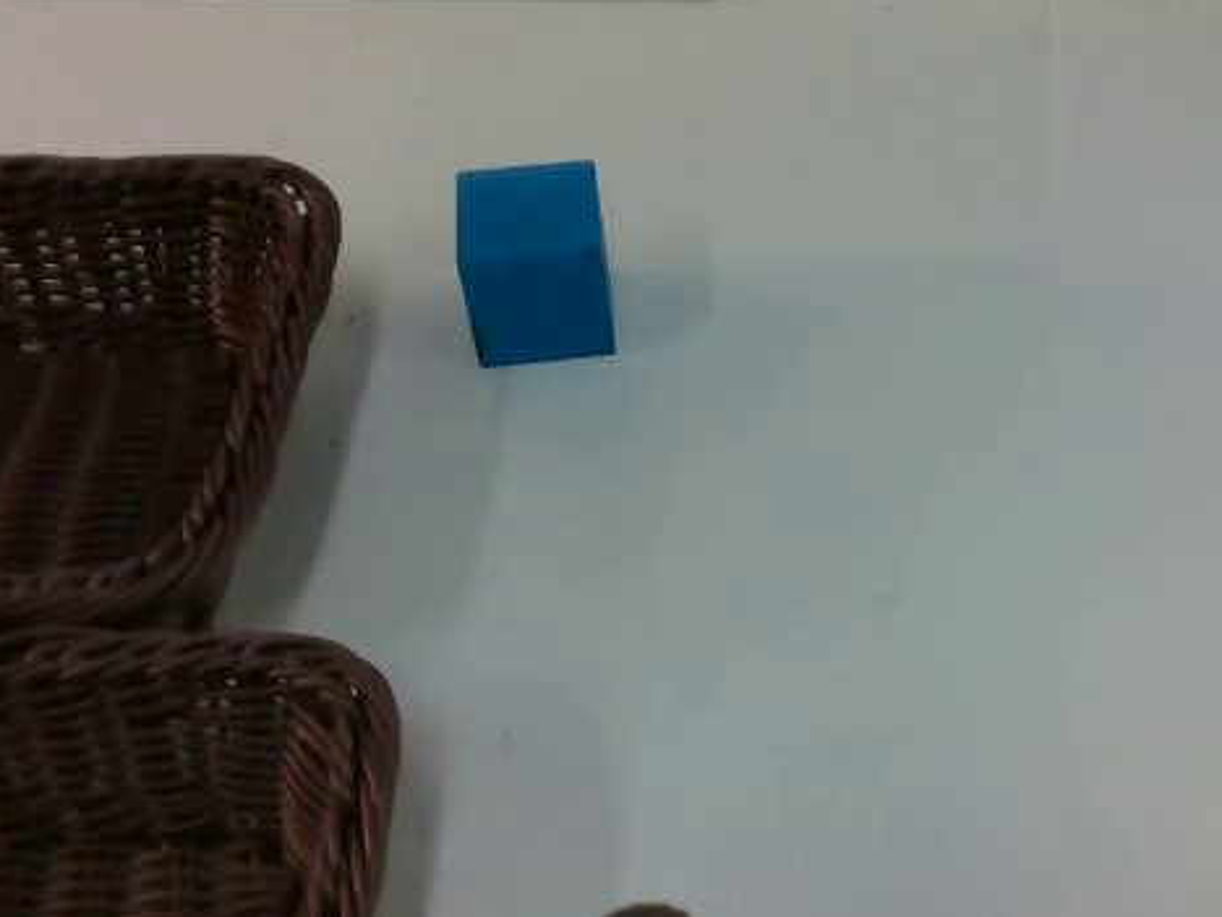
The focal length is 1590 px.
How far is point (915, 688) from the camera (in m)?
0.473
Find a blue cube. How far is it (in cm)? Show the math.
Position in the image: (536, 265)
Edge pixels: (522, 167), (543, 362)
Apparent span = sqrt((543 - 522)^2 + (362 - 167)^2) = 196 px
True span ≈ 6.8 cm
Depth = focal length * true span / apparent span = 1590 * 6.8 / 196 = 55.2 cm
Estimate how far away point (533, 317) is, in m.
0.557
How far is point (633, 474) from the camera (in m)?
0.535
